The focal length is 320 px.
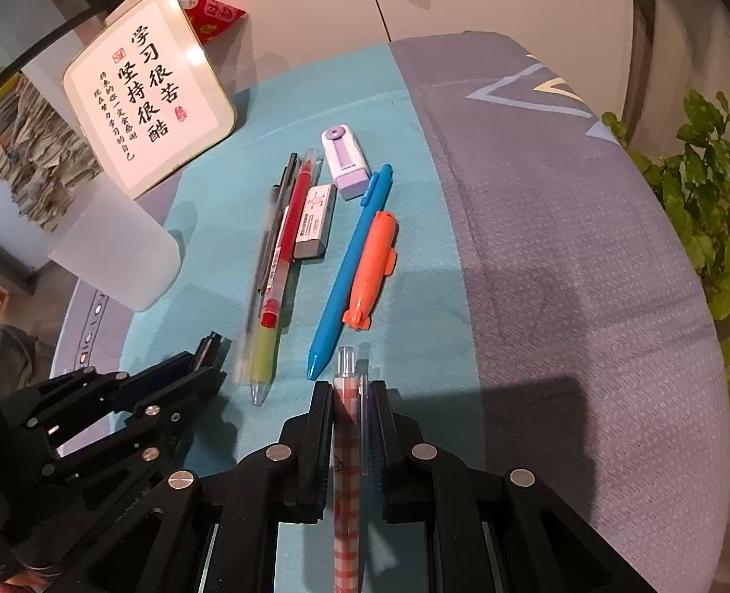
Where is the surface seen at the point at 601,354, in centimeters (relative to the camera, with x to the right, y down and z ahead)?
(10.7, 2.5, 11.4)

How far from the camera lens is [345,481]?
0.105 m

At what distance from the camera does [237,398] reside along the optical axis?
155 millimetres

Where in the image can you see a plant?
(706, 222)

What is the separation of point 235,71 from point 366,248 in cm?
61.5

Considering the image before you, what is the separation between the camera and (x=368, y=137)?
229 millimetres

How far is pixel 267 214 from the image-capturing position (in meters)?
0.218

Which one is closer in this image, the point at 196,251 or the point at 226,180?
the point at 196,251

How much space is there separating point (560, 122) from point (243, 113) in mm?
345

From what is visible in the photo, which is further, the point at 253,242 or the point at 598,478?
the point at 253,242

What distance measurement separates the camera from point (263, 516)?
0.175ft

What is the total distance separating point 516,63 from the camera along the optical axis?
0.787 ft

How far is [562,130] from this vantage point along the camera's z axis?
0.183 meters

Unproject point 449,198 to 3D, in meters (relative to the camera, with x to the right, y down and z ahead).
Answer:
(0.050, -0.058, 0.179)

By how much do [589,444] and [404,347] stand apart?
0.096 metres

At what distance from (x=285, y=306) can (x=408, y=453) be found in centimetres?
11.8

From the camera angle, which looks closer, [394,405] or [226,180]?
[394,405]

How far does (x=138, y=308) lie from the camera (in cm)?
21.1

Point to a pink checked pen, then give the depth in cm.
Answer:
(345, 498), 10.2 cm
